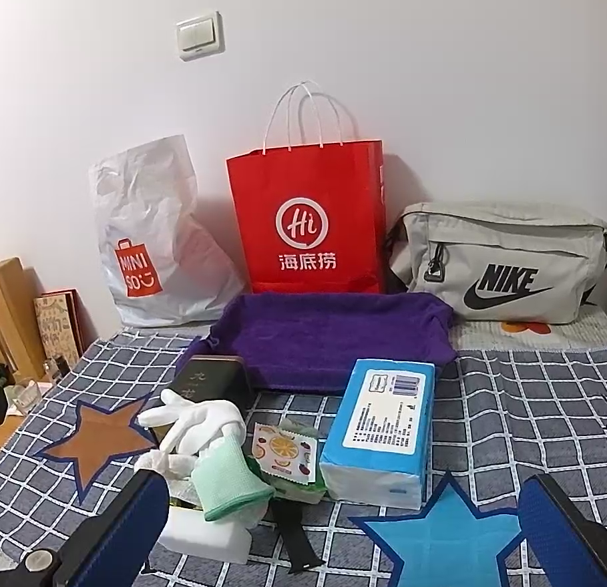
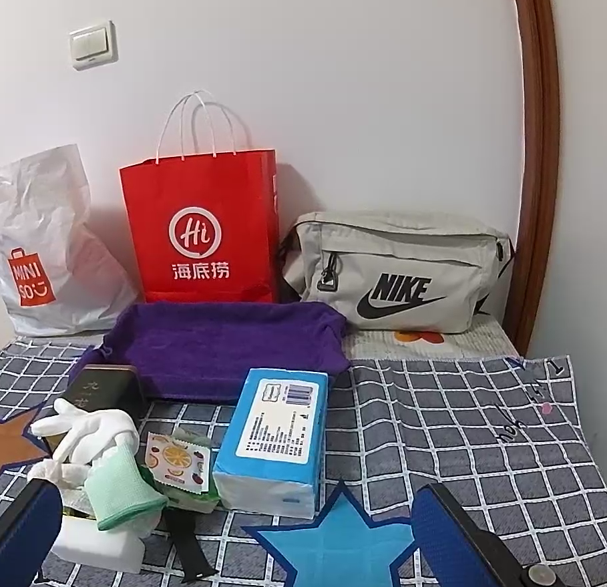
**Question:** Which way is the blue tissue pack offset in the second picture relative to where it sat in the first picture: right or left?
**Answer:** left

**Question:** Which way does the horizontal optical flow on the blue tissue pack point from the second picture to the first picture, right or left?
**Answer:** right

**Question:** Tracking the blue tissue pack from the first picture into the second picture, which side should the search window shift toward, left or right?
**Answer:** left

